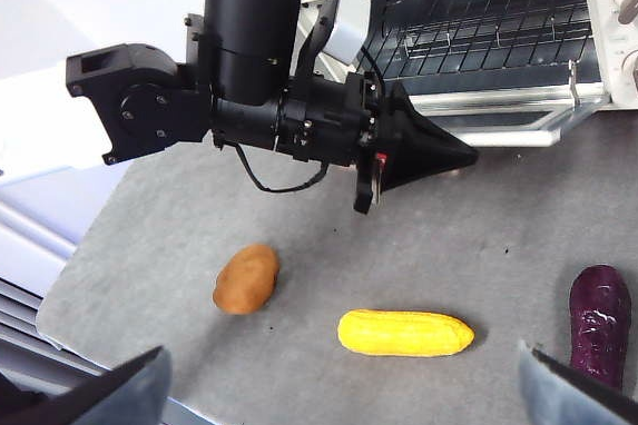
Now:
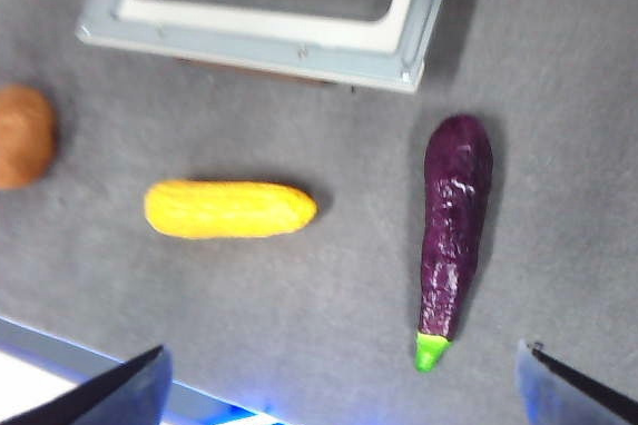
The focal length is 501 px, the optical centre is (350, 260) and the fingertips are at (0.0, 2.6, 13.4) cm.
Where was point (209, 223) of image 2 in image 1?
[388, 340]
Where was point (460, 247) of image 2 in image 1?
[605, 367]
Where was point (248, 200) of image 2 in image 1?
[420, 324]
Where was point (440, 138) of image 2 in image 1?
[582, 280]
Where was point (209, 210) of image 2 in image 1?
[389, 331]
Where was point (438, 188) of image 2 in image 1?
[582, 317]
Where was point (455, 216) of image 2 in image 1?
[599, 340]
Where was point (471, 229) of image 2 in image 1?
[614, 354]
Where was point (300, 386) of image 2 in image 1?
out of view
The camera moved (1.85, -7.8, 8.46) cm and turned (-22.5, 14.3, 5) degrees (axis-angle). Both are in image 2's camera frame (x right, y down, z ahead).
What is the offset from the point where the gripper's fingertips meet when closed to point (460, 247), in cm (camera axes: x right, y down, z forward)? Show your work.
In image 1: (605, 367)
Lens distortion: small
Corrected for the turn = (605, 367) rotated by (22.5, -14.3, -5) degrees = (461, 151)
Shift in y = 151 - 247 = -96 px
Pixels from centre = 151 - 260 = -109 px
Depth = (focal length * move down - pixels from centre * move ahead) / shift = (501 * (-7.8) - (-109) * 8.46) / (-96) = (-3907.8 - (-922.14)) / (-96) = -2985.66 / (-96) = 31.1 cm
Right of the camera = (x - centre x) * depth / focal length = (460 - 350) * 31.1 / 501 = 6.8 cm
Down from the camera = (y - centre y) * depth / focal length = (247 - 260) * 31.1 / 501 = -0.8 cm
Offset = (right, down, depth) - fingertips = (6.8, -0.8, 31.1) - (0.0, 2.6, 13.4) = (6.8, -3.4, 17.7) cm
Between the fingers? no
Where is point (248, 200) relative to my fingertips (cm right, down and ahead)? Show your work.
In image 1: (420, 324)
Lens distortion: small
Corrected for the turn = (420, 324) rotated by (22.5, -14.3, -5) degrees = (290, 122)
Shift in y = 122 - 200 = -78 px
Pixels from centre = 122 - 260 = -138 px
Depth = (focal length * move down - pixels from centre * move ahead) / shift = (501 * (-7.8) - (-138) * 8.46) / (-78) = (-3907.8 - (-1167.48)) / (-78) = -2740.32 / (-78) = 35.1 cm
Right of the camera = (x - centre x) * depth / focal length = (248 - 350) * 35.1 / 501 = -7.1 cm
Down from the camera = (y - centre y) * depth / focal length = (200 - 260) * 35.1 / 501 = -4.2 cm
Offset = (right, down, depth) - fingertips = (-7.1, -4.2, 35.1) - (0.0, 2.6, 13.4) = (-7.1, -6.8, 21.7) cm
Between the fingers? no
